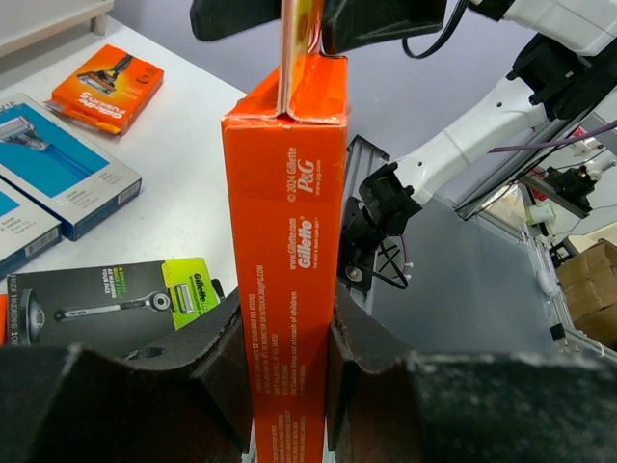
<question>Range to the spot at pixel x=198, y=74? (in centimetres) No need to be exact.</question>
<answer>Approximately 74 centimetres.</answer>
<question>The spot at pixel x=502, y=160 or the spot at pixel x=550, y=96, which one's closer?</question>
<answer>The spot at pixel x=550, y=96.</answer>
<question>What distance separates the spot at pixel x=520, y=16 from the camera? (in centimetres) No need to be exact.</question>
<answer>Approximately 32 centimetres.</answer>
<question>What's the range from the camera to the spot at pixel x=356, y=134? (in centimetres) No need to be exact.</question>
<answer>Approximately 86 centimetres.</answer>
<question>Of the spot at pixel x=364, y=346 and the spot at pixel x=238, y=93, which one is farther from the camera?</question>
<answer>The spot at pixel x=238, y=93.</answer>
